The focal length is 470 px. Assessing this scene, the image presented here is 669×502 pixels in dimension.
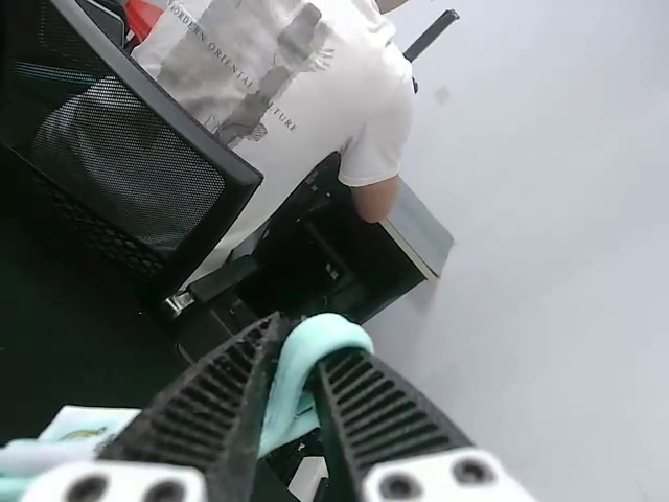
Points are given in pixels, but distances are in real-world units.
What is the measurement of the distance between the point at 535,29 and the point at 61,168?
65.82 inches

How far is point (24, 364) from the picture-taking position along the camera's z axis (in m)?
0.393

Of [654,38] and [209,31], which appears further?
[654,38]

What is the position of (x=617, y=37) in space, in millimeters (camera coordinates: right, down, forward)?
(975, -703, 1597)

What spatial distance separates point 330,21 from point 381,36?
80 millimetres

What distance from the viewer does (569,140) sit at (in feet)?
5.508

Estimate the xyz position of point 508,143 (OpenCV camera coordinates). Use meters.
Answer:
(0.677, -0.382, 1.781)

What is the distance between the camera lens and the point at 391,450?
0.085 m

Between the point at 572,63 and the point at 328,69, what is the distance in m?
1.400

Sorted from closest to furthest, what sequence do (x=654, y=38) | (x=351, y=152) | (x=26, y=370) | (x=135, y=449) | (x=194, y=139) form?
(x=135, y=449), (x=26, y=370), (x=194, y=139), (x=351, y=152), (x=654, y=38)

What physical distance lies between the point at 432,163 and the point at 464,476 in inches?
74.96

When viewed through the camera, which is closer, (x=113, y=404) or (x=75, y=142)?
(x=113, y=404)

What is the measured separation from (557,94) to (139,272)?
1.609 m

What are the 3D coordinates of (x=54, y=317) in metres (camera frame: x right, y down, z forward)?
(-0.251, 0.066, 0.439)

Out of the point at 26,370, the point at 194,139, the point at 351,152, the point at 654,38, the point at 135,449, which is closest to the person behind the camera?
the point at 135,449

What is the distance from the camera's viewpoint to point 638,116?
156.3 centimetres

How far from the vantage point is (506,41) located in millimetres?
1722

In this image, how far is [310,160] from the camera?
0.731 meters

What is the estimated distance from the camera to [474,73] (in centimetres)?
177.6

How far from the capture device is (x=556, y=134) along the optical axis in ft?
5.579

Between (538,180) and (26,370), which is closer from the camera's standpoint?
(26,370)

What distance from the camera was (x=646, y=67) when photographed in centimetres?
156.0
